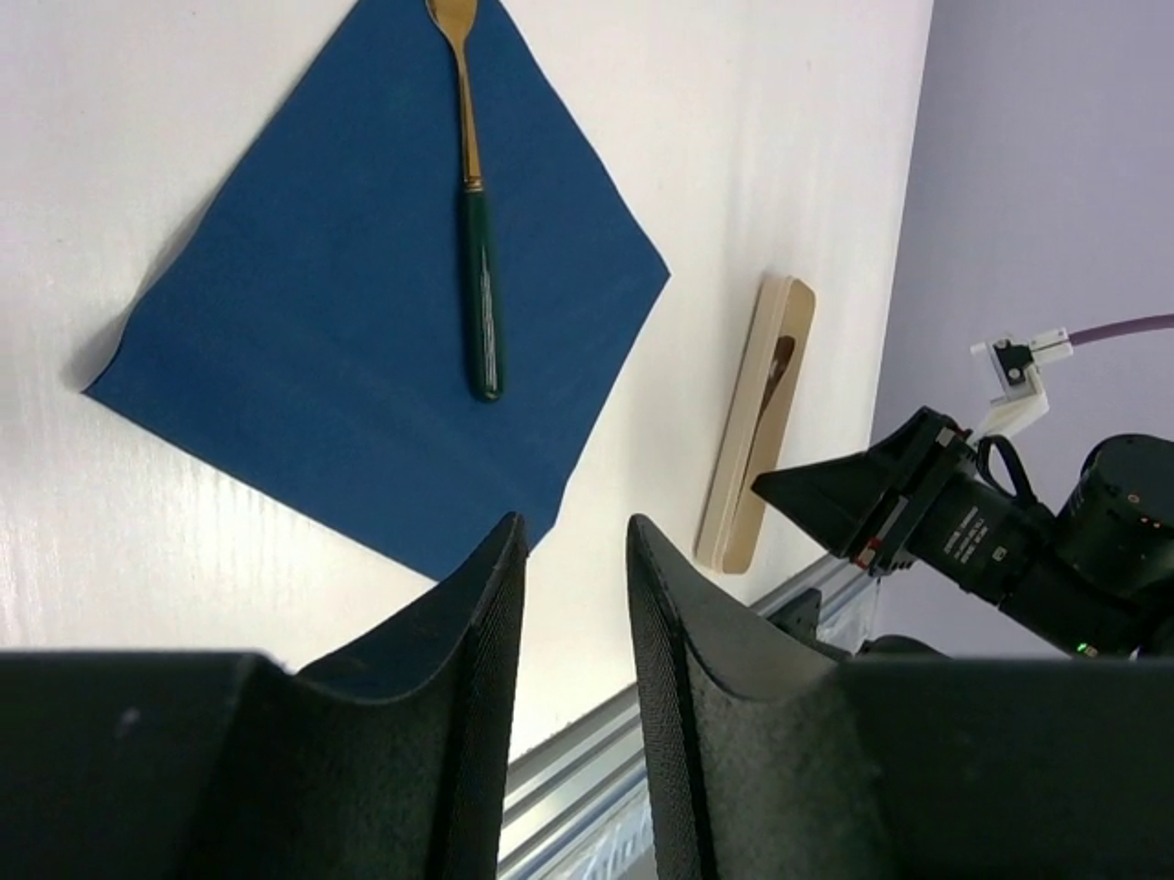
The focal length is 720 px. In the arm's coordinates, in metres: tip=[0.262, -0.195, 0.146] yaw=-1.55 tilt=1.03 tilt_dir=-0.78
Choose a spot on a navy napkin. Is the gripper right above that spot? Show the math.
Navy napkin: pixel (290, 352)
Spot straight below the gripper: (263, 439)
Error right in the image ≈ 0.012 m
Error up in the image ≈ 0.026 m
Image right, in the arm's axes = (cos(yaw), sin(yaw)) = (cos(-1.55), sin(-1.55)) = (0.021, -1.000)
Image up, in the arm's axes = (-sin(yaw), cos(yaw)) = (1.000, 0.021)
Move = error right * image right + error up * image up = 0.012 * (0.021, -1.000) + 0.026 * (1.000, 0.021) = (0.026, -0.011) m
New position = tip + move = (0.262, -0.195) + (0.026, -0.011) = (0.288, -0.206) m
Distance to move = sqrt(0.026^2 + (-0.011)^2) = 0.028 m
Lined up (within 0.02 m)? 0.028 >= 0.02, so no
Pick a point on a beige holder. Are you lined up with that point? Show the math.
Beige holder: pixel (784, 312)
Spot straight below the gripper: (263, 439)
Error right in the image ≈ 0.345 m
Error up in the image ≈ 0.024 m
Image right, in the arm's axes = (cos(yaw), sin(yaw)) = (cos(-1.55), sin(-1.55)) = (0.021, -1.000)
Image up, in the arm's axes = (-sin(yaw), cos(yaw)) = (1.000, 0.021)
Move = error right * image right + error up * image up = 0.345 * (0.021, -1.000) + 0.024 * (1.000, 0.021) = (0.031, -0.344) m
New position = tip + move = (0.262, -0.195) + (0.031, -0.344) = (0.293, -0.539) m
Distance to move = sqrt(0.031^2 + (-0.344)^2) = 0.345 m
Lined up (within 0.02 m)? 0.345 >= 0.02, so no
